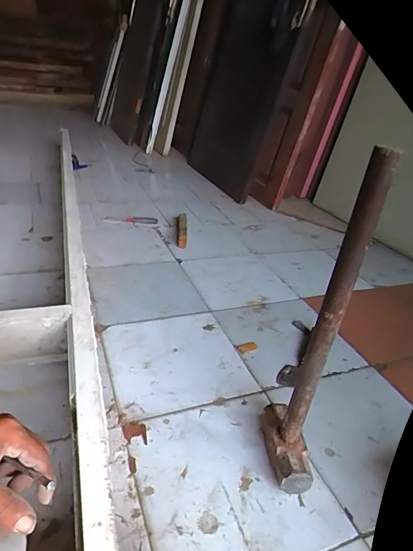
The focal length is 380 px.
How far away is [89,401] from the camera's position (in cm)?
61.0

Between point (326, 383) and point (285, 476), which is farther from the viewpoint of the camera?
point (326, 383)

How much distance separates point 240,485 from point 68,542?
28.2 cm

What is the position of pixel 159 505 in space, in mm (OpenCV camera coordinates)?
(-76, 369, 615)

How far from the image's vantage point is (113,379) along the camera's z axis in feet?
2.73

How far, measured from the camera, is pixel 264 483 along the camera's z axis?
0.66 meters

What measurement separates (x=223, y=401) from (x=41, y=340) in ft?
1.33

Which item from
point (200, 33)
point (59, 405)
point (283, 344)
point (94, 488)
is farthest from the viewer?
point (200, 33)

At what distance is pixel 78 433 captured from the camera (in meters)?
0.56

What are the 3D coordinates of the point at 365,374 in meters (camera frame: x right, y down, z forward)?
(0.395, 0.244, 0.946)

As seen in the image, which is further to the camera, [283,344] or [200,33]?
[200,33]

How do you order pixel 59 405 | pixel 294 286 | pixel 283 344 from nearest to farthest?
1. pixel 59 405
2. pixel 283 344
3. pixel 294 286

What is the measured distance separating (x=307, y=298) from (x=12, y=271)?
933 mm

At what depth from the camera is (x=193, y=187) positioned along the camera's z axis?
211.8cm

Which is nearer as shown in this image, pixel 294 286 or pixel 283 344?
pixel 283 344

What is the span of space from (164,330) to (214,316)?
15.9cm

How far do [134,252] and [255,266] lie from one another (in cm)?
44.4

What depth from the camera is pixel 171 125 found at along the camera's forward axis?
2.65 m

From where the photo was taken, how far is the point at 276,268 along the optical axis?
4.607 ft

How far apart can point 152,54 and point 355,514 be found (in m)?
2.53

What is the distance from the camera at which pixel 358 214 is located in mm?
506

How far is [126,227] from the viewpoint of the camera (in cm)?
154.4

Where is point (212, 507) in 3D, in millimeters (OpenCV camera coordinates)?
(10, 377, 621)
